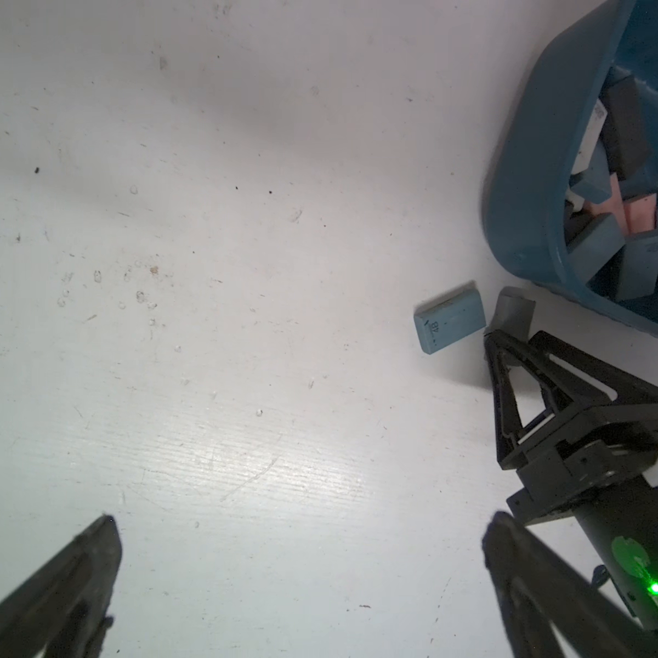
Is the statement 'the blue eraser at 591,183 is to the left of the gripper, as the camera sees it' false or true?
false
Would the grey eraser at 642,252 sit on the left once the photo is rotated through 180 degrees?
yes
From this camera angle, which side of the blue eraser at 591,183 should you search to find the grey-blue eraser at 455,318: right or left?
left
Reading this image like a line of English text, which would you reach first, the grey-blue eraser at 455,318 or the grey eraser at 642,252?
the grey-blue eraser
